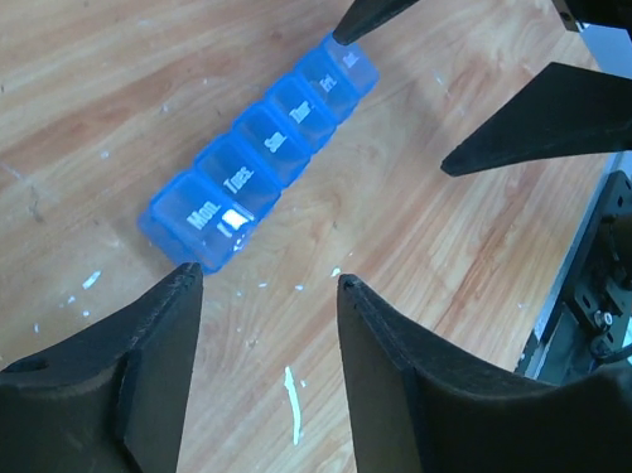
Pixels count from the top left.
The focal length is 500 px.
the blue pill organizer at pixel 202,220 physical width:
1.5 inches.
the blue pill organizer at pixel 202,220 z distance from camera:
7.6 inches.
